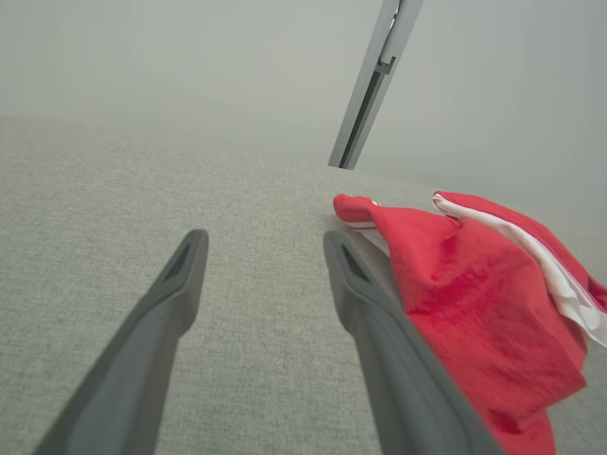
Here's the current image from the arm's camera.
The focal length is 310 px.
With the spot at x=518, y=367 as zero, what's the depth of the spot at x=9, y=83, in millimetres? No need to be exact. Approximately 406 millimetres.
Next, the distance between the spot at x=343, y=100 and the spot at x=16, y=62. (in millimetres) No need to be exact. Approximately 695 millimetres.
Which has the larger distance to the camera, the spot at x=321, y=421 or the spot at x=16, y=62? The spot at x=16, y=62.
the depth at the spot at x=66, y=299, in millimetres? No need to be exact. Approximately 169 millimetres.
How far is the spot at x=321, y=421 away from the spot at x=327, y=133, in millimetres? No need to be exact. Approximately 659 millimetres.
Estimate the distance between the camera and the spot at x=343, y=100. (in millimetres) No need to be exact. Approximately 692 millimetres.
How much distance lies between the spot at x=9, y=83 and the spot at x=518, y=367, point to point, in millimetres? No need to be exact. Approximately 932 millimetres.
Need depth of the spot at x=327, y=133 from the camera. (in millimetres) No need to be exact. Approximately 733 millimetres.
